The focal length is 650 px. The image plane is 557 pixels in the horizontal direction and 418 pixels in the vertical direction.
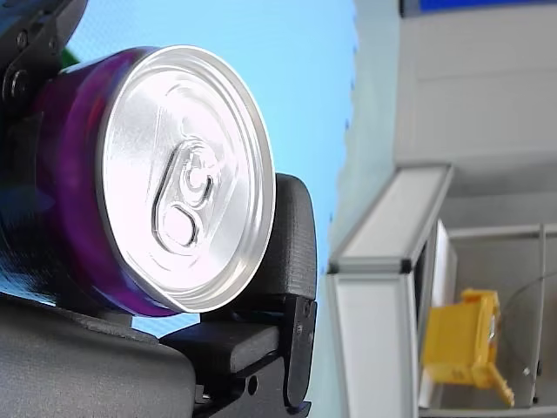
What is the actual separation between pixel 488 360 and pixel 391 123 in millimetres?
846

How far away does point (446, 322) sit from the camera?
1.521 meters

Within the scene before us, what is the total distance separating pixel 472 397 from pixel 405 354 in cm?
39.2

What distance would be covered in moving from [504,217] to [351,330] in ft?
2.629

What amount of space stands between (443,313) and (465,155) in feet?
1.798

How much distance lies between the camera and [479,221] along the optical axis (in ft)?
6.474

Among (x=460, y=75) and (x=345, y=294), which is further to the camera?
(x=460, y=75)

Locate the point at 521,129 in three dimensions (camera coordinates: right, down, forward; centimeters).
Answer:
(82.8, -16.0, 179.2)

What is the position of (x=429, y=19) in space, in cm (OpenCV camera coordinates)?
(63.3, -58.2, 214.6)

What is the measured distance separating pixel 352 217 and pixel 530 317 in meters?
0.627

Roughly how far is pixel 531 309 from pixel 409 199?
0.511 m

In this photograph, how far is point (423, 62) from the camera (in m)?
2.077

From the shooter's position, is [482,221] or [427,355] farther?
[482,221]

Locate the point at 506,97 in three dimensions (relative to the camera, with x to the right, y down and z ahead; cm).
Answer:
(80.9, -26.8, 186.3)

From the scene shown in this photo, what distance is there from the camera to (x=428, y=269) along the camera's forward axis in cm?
160.9

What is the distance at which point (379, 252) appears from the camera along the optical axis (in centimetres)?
146.8

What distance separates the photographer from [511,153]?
5.843 ft

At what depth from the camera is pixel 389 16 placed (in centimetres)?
208.0

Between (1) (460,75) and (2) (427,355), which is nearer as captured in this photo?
(2) (427,355)

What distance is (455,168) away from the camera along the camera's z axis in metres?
1.903

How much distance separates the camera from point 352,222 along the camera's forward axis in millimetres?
1656
